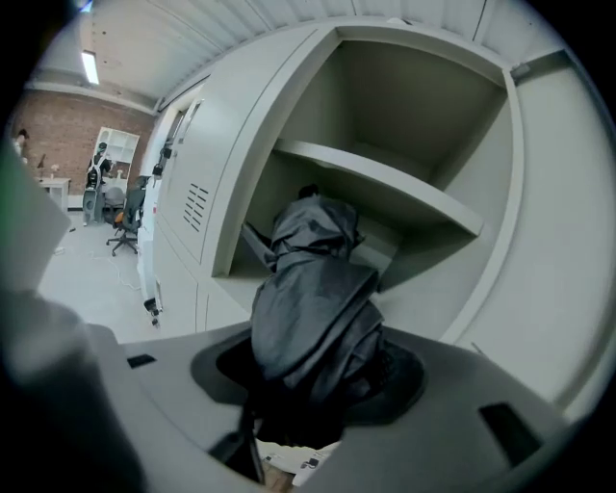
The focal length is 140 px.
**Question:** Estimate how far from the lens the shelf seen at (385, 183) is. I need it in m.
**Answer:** Close to 0.136 metres.

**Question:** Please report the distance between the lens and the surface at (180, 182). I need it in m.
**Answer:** Depth: 0.197 metres.

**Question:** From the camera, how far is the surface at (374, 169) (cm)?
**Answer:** The depth is 14.0 centimetres.

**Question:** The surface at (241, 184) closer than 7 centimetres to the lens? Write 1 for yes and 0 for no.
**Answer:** 0

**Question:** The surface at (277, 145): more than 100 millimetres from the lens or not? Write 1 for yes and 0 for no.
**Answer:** 1

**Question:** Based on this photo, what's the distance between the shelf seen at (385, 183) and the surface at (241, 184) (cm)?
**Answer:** It comes to 15.9 centimetres.

